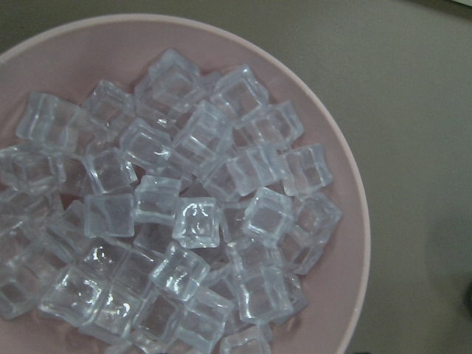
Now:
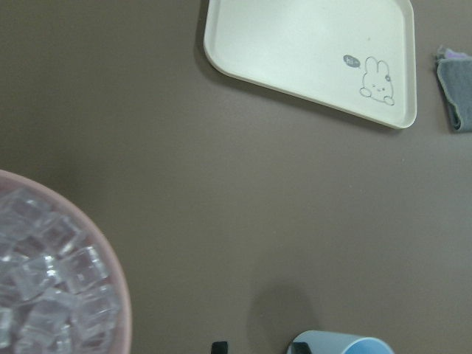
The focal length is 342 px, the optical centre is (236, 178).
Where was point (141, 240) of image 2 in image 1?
hidden
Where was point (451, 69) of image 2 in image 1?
out of view
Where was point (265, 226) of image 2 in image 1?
[431, 148]
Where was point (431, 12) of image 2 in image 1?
out of view
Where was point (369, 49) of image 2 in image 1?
out of view
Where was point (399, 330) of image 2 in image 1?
out of view
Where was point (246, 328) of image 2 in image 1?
[418, 259]
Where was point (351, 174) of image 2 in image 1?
out of view
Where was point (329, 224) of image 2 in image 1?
out of view
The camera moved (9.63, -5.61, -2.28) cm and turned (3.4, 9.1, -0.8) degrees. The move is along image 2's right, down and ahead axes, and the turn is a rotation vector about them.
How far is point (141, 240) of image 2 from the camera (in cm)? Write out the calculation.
Same point in image 1: hidden, so can't triangulate
Depth by eye ≈ 30.7 cm
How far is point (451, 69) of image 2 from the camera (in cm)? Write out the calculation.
Same point in image 1: out of view, so can't triangulate
Depth by eye ≈ 52.4 cm
